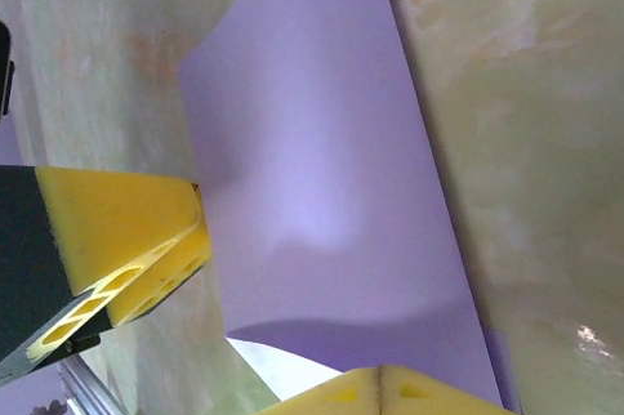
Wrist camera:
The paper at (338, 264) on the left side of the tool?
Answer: yep
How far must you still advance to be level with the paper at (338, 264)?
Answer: 47 mm
